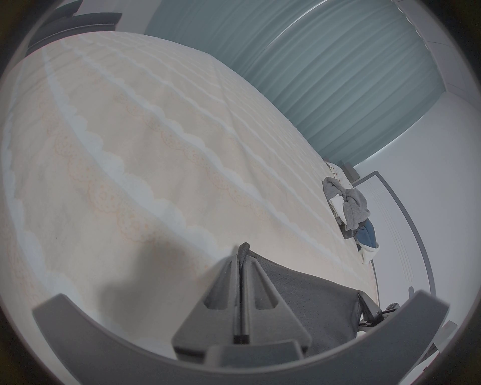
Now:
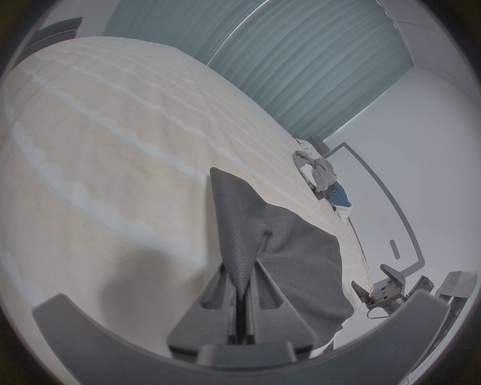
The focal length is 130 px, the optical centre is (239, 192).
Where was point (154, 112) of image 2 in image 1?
[146, 113]
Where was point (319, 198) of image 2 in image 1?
[346, 237]
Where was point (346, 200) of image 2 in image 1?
[374, 239]
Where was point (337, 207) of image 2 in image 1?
[363, 247]
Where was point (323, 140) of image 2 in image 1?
[354, 167]
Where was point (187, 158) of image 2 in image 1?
[164, 184]
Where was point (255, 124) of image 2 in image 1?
[284, 141]
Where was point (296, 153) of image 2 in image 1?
[327, 179]
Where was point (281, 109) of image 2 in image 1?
[314, 128]
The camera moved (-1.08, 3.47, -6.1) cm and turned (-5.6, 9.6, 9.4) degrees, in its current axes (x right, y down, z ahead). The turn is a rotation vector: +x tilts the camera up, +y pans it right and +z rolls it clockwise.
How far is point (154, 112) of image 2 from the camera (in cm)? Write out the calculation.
In image 1: (146, 113)
Lens distortion: too large to triangulate
Estimated depth ~ 13.9 cm
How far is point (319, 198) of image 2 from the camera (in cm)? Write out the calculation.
In image 1: (346, 237)
Lens distortion: too large to triangulate
Estimated depth ~ 47.6 cm
